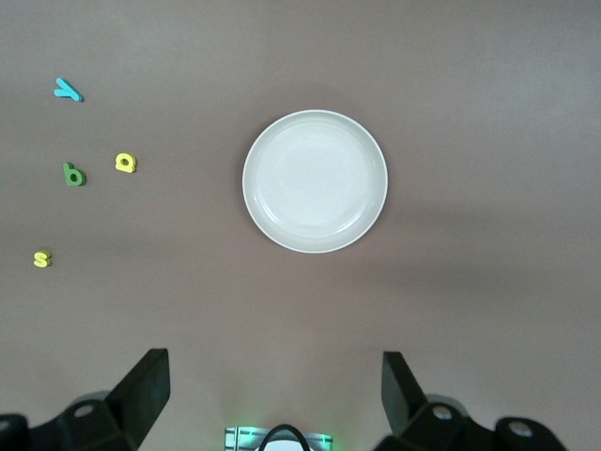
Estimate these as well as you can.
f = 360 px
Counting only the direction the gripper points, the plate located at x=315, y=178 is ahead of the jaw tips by 0.36 metres.
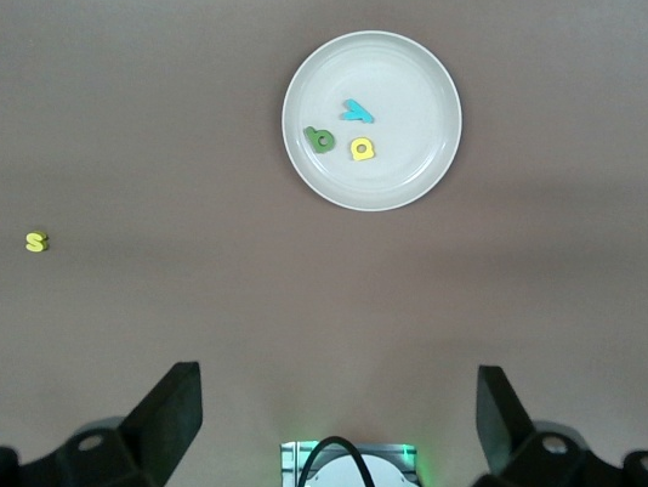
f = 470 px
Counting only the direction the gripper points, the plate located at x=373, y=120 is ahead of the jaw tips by 0.39 metres.
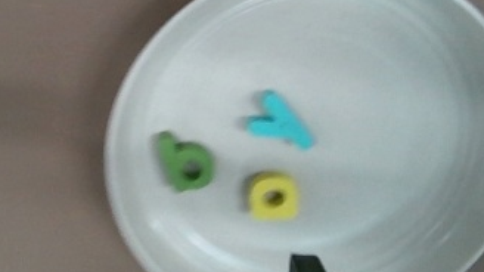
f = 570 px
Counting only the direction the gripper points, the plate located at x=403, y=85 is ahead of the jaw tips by 0.12 metres.
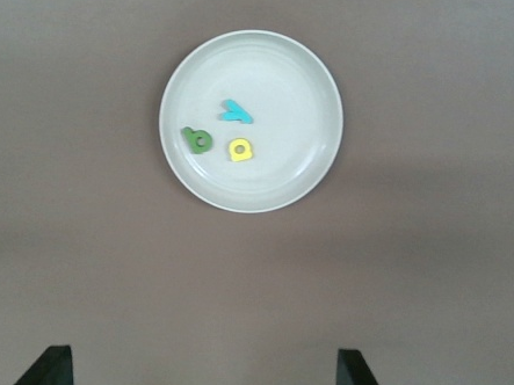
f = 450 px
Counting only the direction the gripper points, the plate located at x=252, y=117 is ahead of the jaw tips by 0.35 metres.
